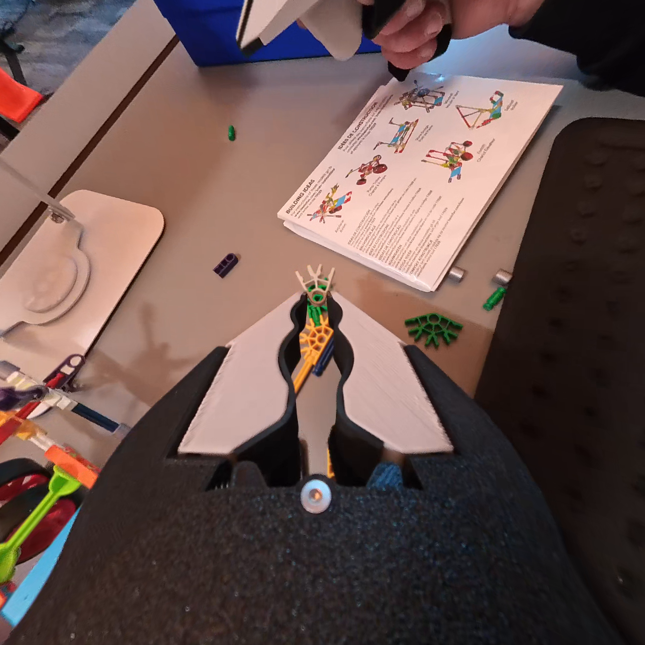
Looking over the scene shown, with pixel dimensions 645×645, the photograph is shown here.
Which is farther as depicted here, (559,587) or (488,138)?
(488,138)

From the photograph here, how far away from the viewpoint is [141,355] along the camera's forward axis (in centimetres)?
23.5

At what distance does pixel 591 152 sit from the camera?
7.44 inches

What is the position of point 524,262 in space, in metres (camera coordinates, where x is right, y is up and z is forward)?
(0.138, 0.041, 0.184)

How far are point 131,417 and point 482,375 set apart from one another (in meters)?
0.263

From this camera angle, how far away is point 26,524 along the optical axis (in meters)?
0.137

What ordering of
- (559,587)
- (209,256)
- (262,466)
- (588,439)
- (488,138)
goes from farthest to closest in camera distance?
1. (209,256)
2. (488,138)
3. (588,439)
4. (262,466)
5. (559,587)

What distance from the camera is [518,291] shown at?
0.177 m

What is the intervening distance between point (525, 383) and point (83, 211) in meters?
0.448

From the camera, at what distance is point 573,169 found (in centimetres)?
18.9

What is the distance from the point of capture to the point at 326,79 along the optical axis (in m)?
0.301

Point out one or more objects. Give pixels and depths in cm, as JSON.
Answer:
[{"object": "white printed instruction booklet", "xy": [419, 181], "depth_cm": 21.2}, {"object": "small pale-grey fan-shaped plastic connector", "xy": [315, 279], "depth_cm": 15.1}, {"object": "yellow connector", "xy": [315, 340], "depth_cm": 20.1}]

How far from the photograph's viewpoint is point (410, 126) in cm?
23.7

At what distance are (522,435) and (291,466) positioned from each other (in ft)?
0.446

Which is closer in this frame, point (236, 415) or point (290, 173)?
point (236, 415)

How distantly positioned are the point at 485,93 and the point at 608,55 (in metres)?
0.081

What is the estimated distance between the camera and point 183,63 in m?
0.373

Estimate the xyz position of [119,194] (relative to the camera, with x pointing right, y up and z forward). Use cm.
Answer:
(-23.3, 14.8, 31.1)
